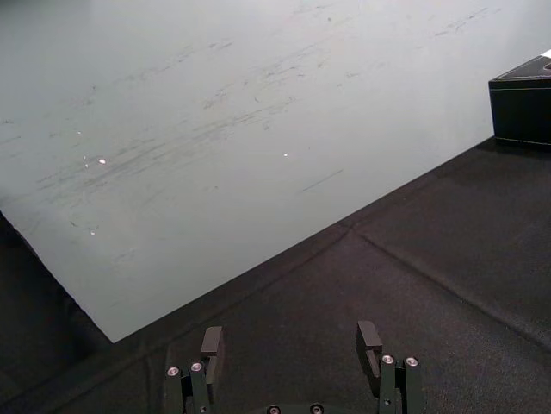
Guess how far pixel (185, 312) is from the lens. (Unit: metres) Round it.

0.55 m.

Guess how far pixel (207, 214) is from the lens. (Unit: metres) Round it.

0.68 m.

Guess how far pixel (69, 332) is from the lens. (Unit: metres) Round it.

0.62 m.

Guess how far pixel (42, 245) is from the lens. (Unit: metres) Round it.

0.62 m.

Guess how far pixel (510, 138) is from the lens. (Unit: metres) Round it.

0.54 m.

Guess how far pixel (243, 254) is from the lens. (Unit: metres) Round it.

0.73 m.

